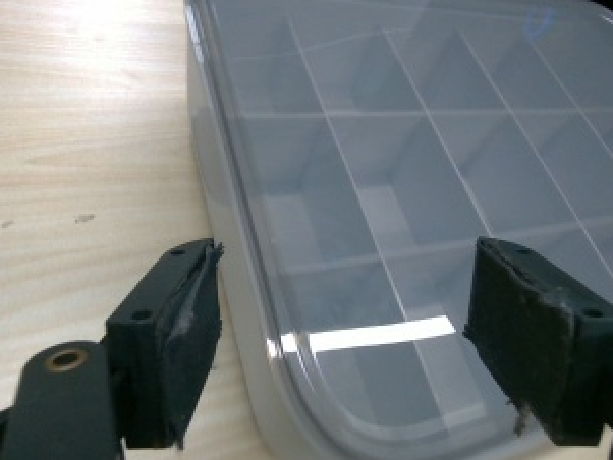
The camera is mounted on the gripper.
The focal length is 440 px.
Compare the depth of the spot at (544,404) and the spot at (339,29). Which is farther? Format: JSON Answer: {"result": "spot at (339,29)"}
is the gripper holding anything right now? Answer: no, it doesn't look like it's holding anything.
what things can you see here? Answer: a clear divided plastic box, a light wood-grain surface and black gripper fingers
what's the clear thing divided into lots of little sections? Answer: a plastic compartment box
what is distance of the spot at (422,39) to the camera
Use inches. Format: JSON Answer: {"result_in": 10.3}
Tell me the depth offset from the spot at (143,298) to the box at (449,176). Use inches. Format: JSON Answer: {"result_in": 5.8}
